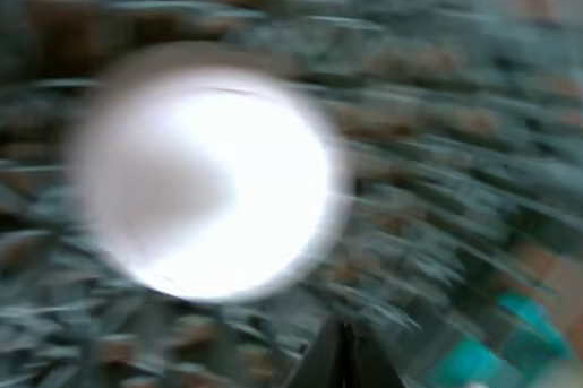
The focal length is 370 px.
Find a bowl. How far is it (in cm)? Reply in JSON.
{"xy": [203, 183], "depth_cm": 14.5}
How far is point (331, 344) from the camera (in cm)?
7.5
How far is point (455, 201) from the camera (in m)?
0.32
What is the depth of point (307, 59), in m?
0.22
